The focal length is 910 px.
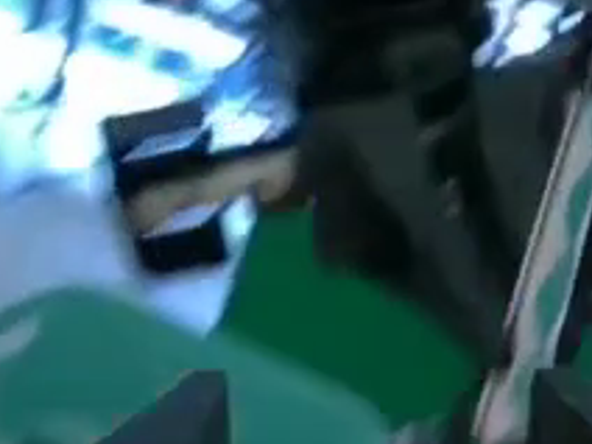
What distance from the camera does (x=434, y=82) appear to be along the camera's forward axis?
26.1 centimetres

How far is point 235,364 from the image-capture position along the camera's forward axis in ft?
2.28

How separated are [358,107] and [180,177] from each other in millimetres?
55

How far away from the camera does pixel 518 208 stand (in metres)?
0.23

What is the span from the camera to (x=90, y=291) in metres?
0.70

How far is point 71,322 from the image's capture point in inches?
27.26

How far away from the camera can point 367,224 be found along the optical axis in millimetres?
248

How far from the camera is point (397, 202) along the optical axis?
230 mm

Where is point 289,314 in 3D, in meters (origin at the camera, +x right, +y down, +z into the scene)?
(-0.016, 0.209, 2.041)

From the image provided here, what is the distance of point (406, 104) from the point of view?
0.24 m

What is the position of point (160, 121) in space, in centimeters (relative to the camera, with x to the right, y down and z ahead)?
(-3.7, -2.7, 24.9)

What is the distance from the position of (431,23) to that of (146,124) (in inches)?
3.47

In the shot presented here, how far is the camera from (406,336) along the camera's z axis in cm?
192.5

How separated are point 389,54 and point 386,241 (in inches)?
2.23

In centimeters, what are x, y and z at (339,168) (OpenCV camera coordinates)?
(1.2, -1.4, 24.4)
